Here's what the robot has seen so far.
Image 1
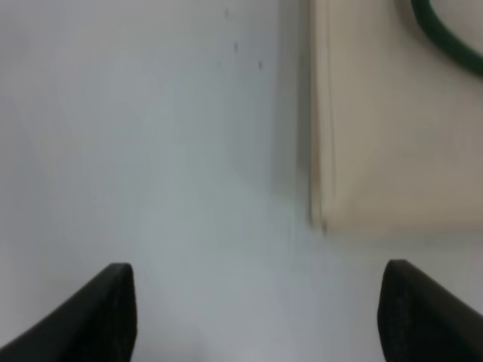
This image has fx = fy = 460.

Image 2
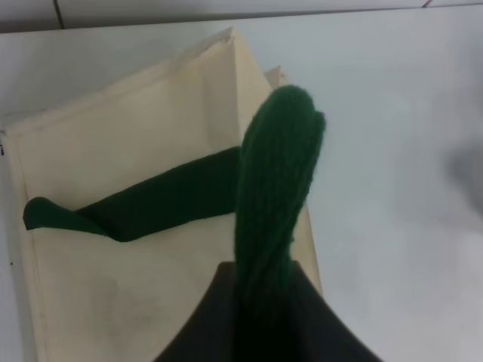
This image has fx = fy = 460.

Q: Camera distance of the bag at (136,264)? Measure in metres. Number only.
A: 0.381
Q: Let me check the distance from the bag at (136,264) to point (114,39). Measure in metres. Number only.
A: 0.213
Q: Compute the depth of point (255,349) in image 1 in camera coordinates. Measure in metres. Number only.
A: 0.361
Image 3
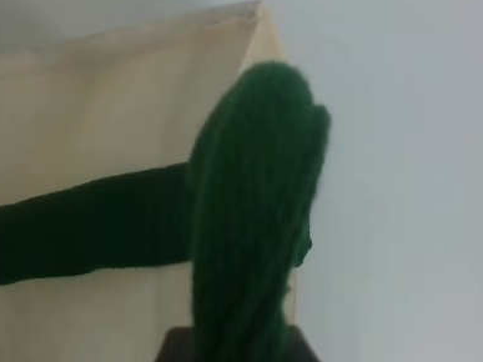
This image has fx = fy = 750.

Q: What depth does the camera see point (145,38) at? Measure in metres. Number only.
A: 0.433
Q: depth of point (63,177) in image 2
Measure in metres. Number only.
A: 0.400
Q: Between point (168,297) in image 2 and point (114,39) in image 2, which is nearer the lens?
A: point (168,297) in image 2
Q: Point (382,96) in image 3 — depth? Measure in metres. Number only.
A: 0.502
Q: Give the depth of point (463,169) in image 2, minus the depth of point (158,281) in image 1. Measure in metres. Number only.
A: 0.144
